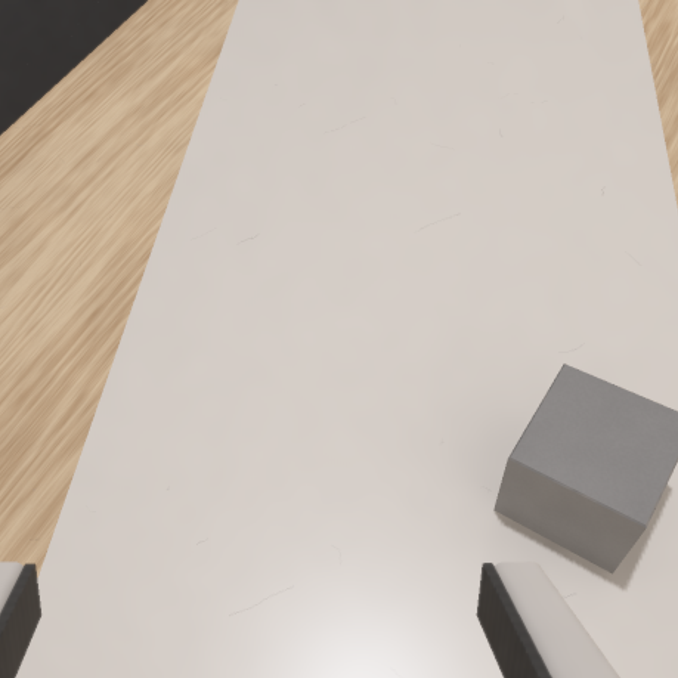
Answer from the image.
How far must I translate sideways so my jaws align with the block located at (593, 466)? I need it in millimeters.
91 millimeters to the right.

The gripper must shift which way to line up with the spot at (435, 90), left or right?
Looks like right.

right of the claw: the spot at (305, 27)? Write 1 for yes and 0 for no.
1

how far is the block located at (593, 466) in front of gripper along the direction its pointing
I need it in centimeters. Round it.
8 centimeters forward.

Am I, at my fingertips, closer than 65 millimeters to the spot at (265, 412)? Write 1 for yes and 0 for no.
0

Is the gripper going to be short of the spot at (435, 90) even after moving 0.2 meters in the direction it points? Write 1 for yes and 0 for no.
1

